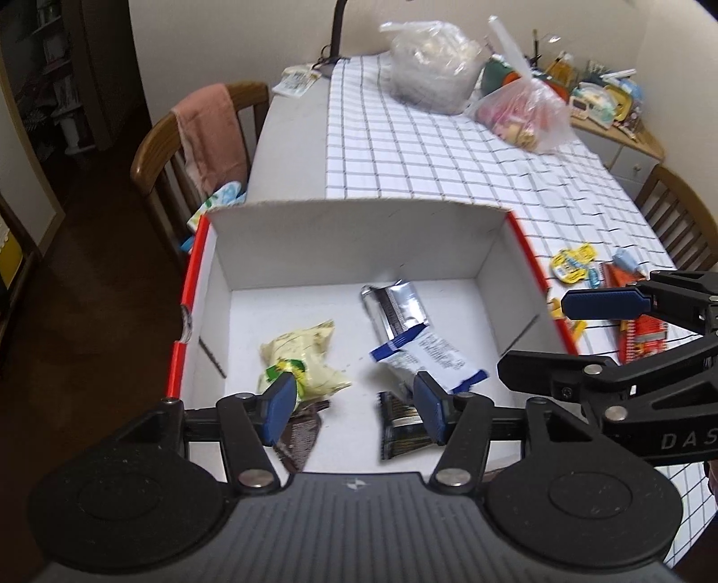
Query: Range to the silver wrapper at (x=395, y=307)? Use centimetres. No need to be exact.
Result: about 32 centimetres
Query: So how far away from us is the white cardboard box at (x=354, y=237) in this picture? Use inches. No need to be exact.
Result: about 12 inches
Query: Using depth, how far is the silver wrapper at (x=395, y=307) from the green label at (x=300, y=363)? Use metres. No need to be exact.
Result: about 0.11 metres
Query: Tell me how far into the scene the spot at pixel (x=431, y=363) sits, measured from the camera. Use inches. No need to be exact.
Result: about 10 inches
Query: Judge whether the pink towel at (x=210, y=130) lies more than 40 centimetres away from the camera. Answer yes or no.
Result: yes
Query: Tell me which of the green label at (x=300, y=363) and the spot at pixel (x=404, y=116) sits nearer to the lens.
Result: the green label at (x=300, y=363)
